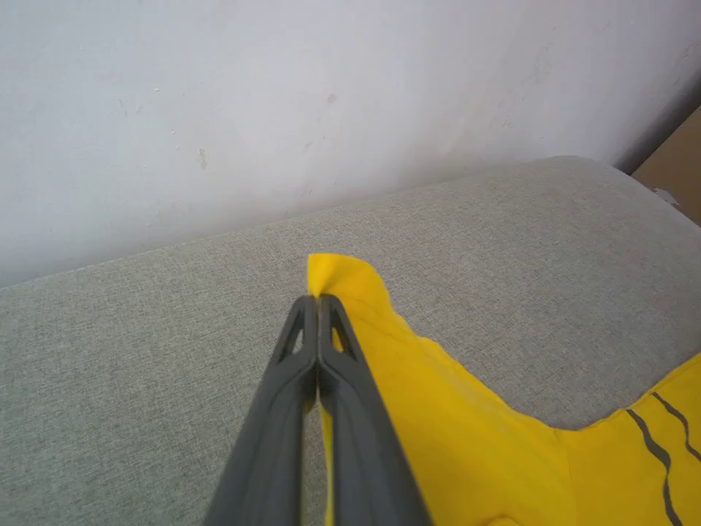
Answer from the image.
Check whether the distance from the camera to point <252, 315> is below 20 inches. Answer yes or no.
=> yes
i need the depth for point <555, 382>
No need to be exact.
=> 9 inches
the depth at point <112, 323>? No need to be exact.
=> 8 inches
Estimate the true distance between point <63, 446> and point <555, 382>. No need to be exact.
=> 11 inches
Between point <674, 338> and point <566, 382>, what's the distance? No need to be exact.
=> 5 inches
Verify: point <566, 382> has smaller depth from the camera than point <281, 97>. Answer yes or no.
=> yes
